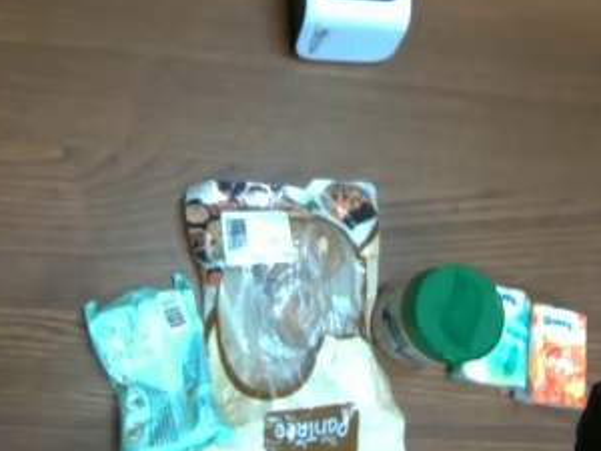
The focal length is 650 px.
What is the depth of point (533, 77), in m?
0.61
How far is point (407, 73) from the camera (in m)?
0.58
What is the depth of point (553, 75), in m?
0.62
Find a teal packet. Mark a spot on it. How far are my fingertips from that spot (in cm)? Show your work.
Where the fingertips would meet: at (262, 407), depth ≈ 9.5 cm
Teal packet: at (149, 327), depth ≈ 44.8 cm
Ahead = object depth − fingertip depth = 44.8 − 9.5 = 35.3 cm
Right of the fingertips ≈ -8.1 cm
Down from the fingertips ≈ 7.0 cm
Total distance = √(ahead² + right² + down²) = √(35.3² + (-8.1)² + 7.0²) = 36.9 cm
